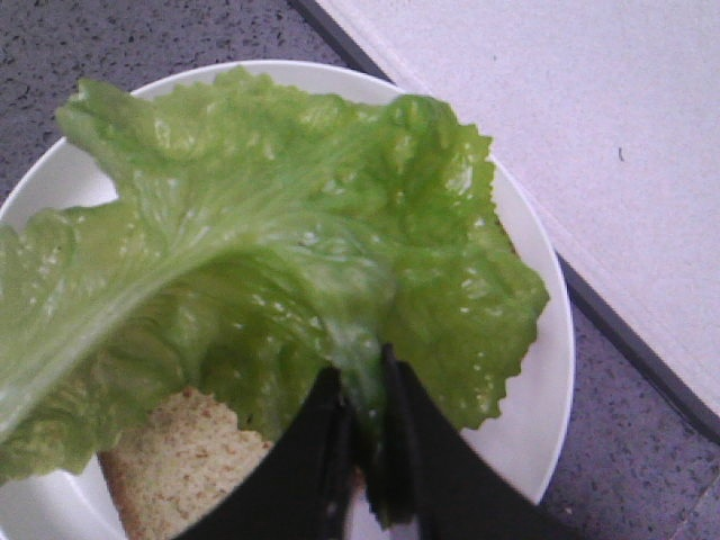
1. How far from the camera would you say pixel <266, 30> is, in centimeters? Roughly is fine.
Around 23 centimeters.
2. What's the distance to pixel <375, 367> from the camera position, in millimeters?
108 millimeters.
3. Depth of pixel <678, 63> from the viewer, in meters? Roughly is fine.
Roughly 0.24 meters from the viewpoint.
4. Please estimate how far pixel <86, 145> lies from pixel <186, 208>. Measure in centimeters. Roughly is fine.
The distance is about 3 centimeters.
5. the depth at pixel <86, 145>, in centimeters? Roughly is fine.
It's roughly 13 centimeters from the lens.
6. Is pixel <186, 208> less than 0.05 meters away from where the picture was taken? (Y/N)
N
